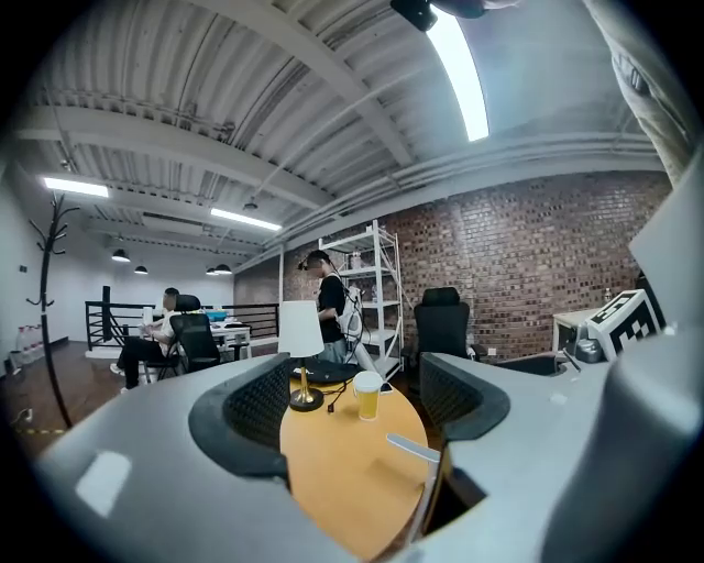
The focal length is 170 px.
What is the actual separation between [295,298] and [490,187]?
3934 millimetres

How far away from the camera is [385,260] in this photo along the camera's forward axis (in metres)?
1.90

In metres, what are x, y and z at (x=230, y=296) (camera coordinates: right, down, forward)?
(-4.073, 0.646, 4.779)

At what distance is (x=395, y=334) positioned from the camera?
1.90m

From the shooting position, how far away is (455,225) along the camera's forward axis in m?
1.77

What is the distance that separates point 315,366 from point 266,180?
6.735ft

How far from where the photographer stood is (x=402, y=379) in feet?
5.64

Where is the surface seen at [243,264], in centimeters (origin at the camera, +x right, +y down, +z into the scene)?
(-361.3, -42.3, 491.5)

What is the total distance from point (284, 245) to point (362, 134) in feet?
10.60

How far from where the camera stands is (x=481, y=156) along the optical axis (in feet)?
4.29

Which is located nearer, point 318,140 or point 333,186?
point 318,140

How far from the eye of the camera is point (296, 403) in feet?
1.50

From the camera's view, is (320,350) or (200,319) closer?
(320,350)

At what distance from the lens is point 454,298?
52.08 inches

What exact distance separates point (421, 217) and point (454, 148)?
3.405ft

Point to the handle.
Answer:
(413,448)

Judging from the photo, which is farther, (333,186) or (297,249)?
(297,249)

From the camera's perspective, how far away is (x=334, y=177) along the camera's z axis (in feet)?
7.56
